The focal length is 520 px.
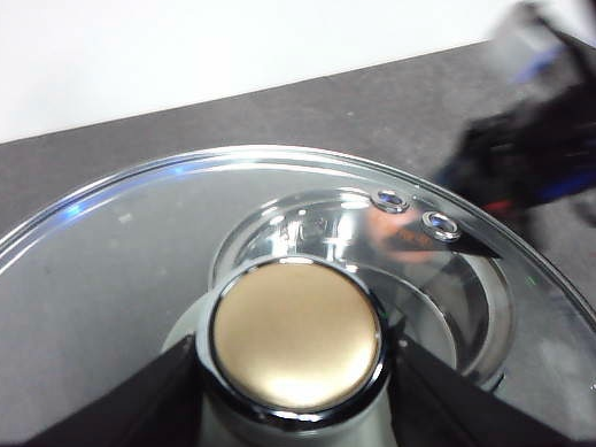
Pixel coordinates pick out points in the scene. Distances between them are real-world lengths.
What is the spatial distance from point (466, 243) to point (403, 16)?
2.636 ft

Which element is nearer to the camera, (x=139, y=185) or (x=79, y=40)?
(x=139, y=185)

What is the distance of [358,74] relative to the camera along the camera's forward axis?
0.937 m

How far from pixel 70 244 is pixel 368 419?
0.118m

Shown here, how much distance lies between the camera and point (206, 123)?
816mm

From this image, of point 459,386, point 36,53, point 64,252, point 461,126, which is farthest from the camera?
point 461,126

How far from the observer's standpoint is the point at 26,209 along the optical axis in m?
0.671

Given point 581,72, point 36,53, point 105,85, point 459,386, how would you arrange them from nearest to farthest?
point 459,386 < point 581,72 < point 36,53 < point 105,85

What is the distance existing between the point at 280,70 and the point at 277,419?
2.710ft

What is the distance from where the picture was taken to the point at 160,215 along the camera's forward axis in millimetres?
189

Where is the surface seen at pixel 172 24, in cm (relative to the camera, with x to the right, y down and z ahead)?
(-17.6, -27.9, 74.5)

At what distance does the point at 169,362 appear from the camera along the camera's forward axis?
0.354ft

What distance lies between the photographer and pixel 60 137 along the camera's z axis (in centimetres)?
78.7

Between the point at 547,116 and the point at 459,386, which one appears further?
the point at 547,116

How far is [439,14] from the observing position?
93.4 centimetres

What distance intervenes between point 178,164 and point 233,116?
0.662 metres

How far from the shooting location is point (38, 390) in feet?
0.584

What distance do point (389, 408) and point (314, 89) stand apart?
82.5 centimetres

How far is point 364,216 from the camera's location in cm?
19.9

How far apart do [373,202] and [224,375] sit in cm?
11.3

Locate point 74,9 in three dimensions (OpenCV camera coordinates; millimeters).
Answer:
(-286, -273, 678)

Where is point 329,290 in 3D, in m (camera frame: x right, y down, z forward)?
(0.007, 0.015, 0.114)

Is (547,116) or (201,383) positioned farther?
(547,116)
